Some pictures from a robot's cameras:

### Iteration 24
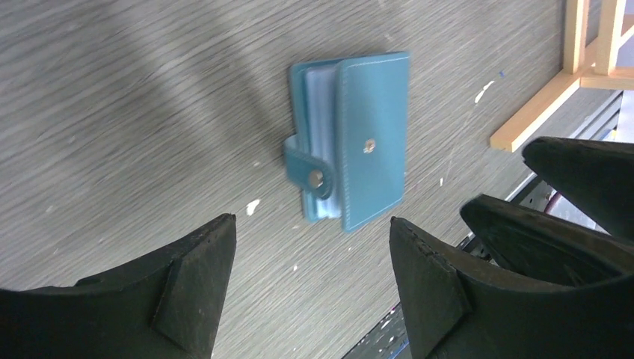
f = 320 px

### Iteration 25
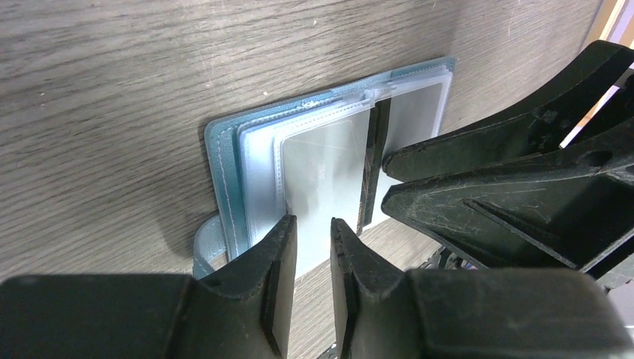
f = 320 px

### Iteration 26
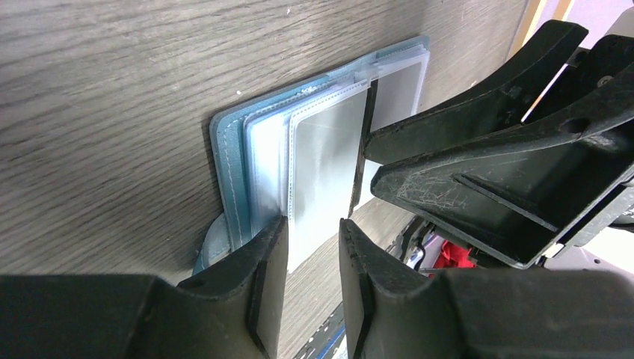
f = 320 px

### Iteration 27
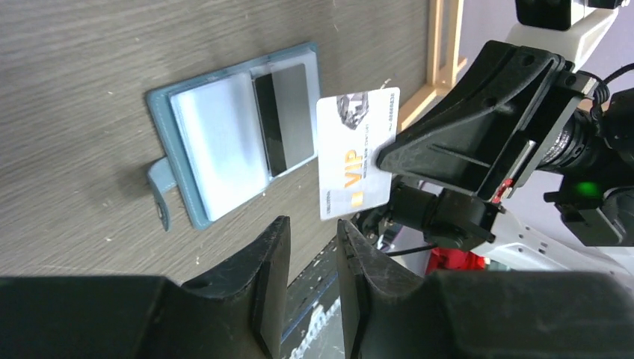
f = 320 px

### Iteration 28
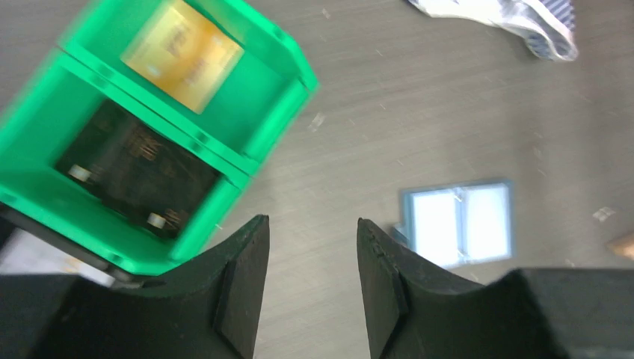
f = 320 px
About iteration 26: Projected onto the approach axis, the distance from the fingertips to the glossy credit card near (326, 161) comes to three centimetres.
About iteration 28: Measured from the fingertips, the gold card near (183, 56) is twenty-seven centimetres away.
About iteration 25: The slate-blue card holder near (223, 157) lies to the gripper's left.
